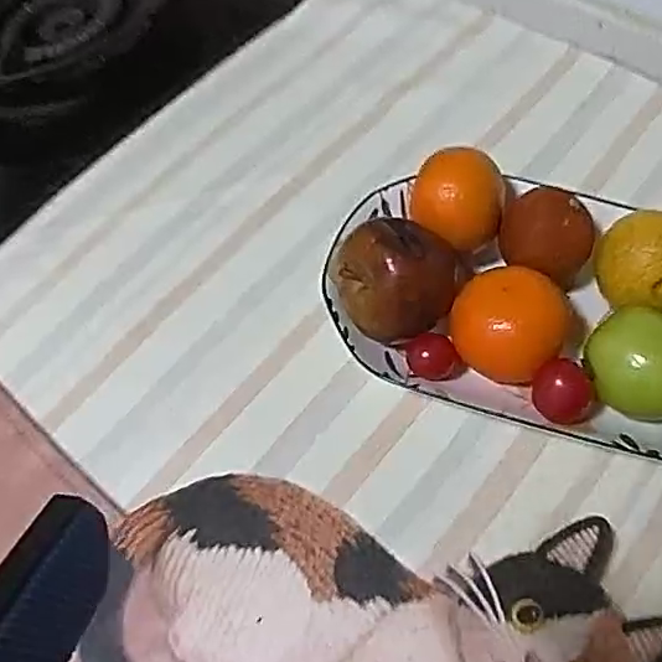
If one sentence says the reddish-brown fruit at column 547, row 236 is not left of centre and another says the reddish-brown fruit at column 547, row 236 is not right of centre, which sentence is wrong, the second or the first?
the second

If this photo were flipped horizontally, which side would the reddish-brown fruit at column 547, row 236 be on, left or right?
left

Would denying that the dark red apple at column 396, row 279 is to the left of the striped worktop at column 210, row 298 be a mistake?
no

Would the striped worktop at column 210, row 298 mostly fit inside a crop of the image's left half?
yes

